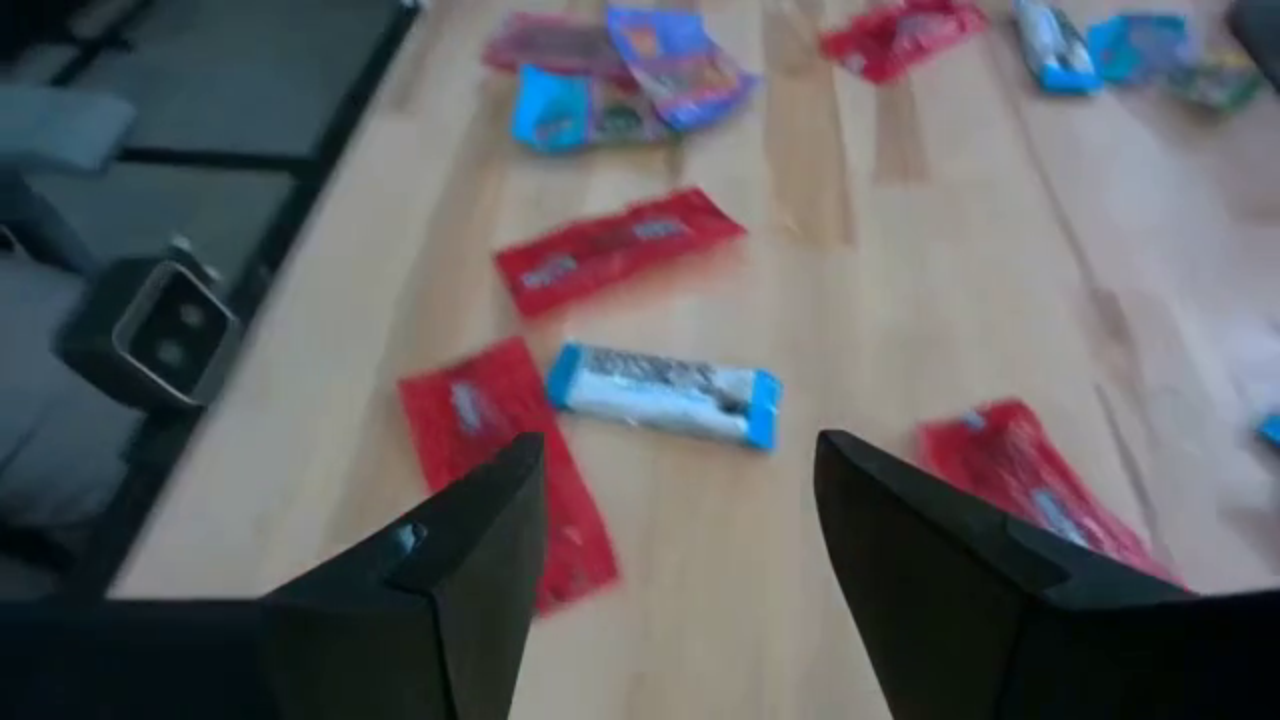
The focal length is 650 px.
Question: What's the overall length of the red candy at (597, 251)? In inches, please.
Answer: 4.2 inches

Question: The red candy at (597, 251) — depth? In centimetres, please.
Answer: 29.9 centimetres

